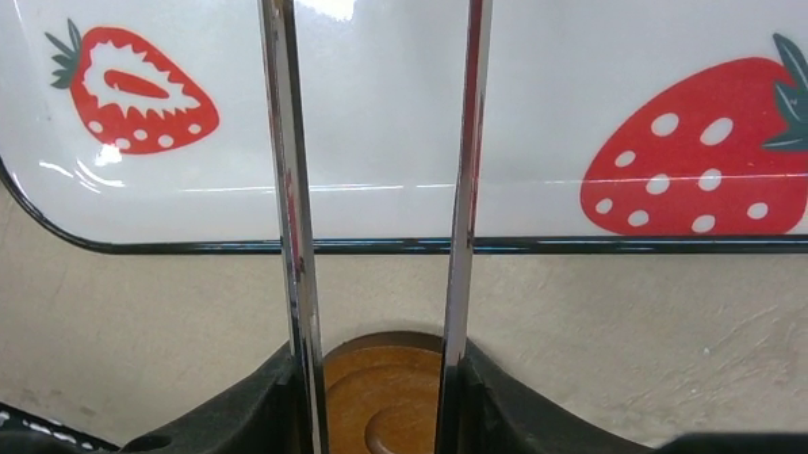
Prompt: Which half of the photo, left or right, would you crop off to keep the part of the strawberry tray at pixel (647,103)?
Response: left

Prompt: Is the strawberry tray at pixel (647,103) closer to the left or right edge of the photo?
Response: right

